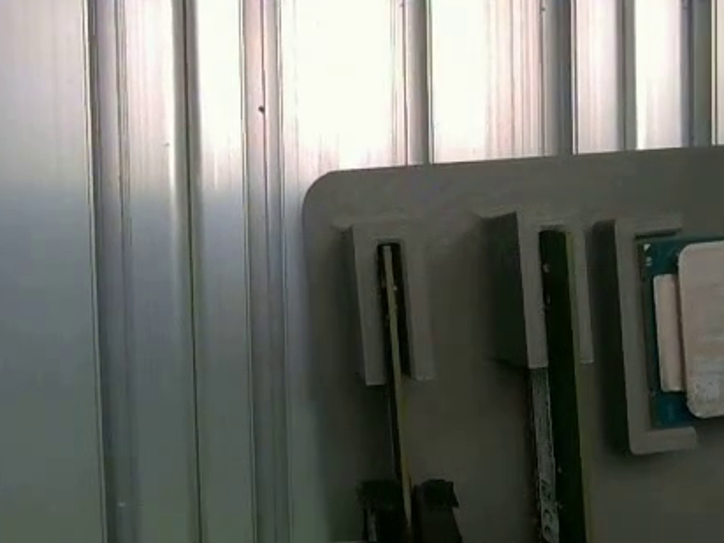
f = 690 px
### What's the as-the-crow-flies distance from the grey holder located at (459, 218) to the ram located at (394, 327)? Measure in cm. Tell me briefly.
About 4cm apart.

### Depth ordering question: the ram located at (394, 327) in front of the spot at pixel (285, 413) relative to the camera?
yes

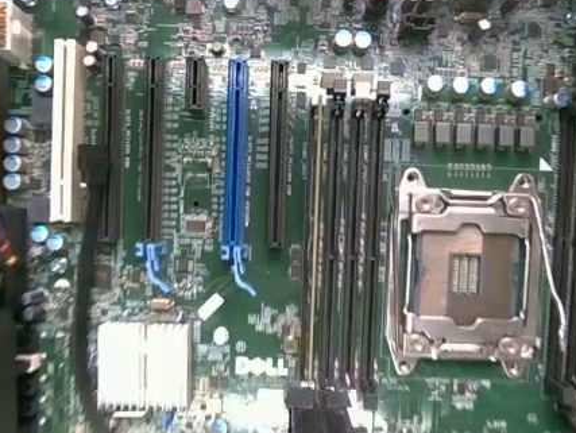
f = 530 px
### What's the as-the-crow-flies distance from the motherboard located at (197, 37) to the socket located at (462, 269)? Measure in cm. Tell me briefly.
About 17cm apart.

